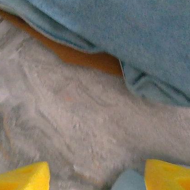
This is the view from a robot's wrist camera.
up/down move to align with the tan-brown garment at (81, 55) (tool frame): up by 4 cm
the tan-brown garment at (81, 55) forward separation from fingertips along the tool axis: 11 cm
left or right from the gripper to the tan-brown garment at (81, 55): left
